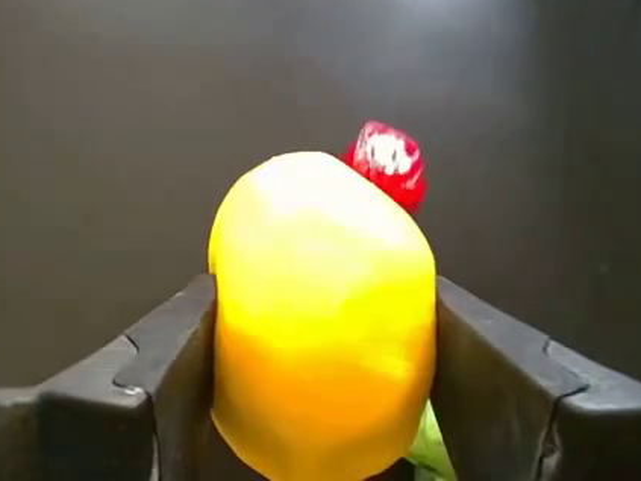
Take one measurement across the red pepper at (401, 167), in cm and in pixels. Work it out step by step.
Actual size ~ 2.6 cm
Opposite edges: (359, 135), (426, 187)
Size in the image = sqrt((426 - 359)**2 + (187 - 135)**2) = 85 px
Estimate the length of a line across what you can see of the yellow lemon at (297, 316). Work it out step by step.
Actual size ~ 4.0 cm
Opposite edges: (217, 316), (434, 316)
Size in the image = 434 - 217 = 217 px
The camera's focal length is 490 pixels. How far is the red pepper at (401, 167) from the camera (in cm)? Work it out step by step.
Distance from the camera = focal length * actual size / size in the image = 490 * 2.6 / 85 = 15.0 cm
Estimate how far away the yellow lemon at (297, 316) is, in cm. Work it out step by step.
Distance from the camera = focal length * actual size / size in the image = 490 * 4.0 / 217 = 9.0 cm
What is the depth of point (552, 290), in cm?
16.9
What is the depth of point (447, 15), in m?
0.210
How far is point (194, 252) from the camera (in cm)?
15.1
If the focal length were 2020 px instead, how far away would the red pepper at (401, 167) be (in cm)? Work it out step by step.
Distance from the camera = focal length * actual size / size in the image = 2020 * 2.6 / 85 = 61.8 cm
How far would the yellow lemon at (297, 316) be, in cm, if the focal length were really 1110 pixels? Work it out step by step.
Distance from the camera = focal length * actual size / size in the image = 1110 * 4.0 / 217 = 20.5 cm
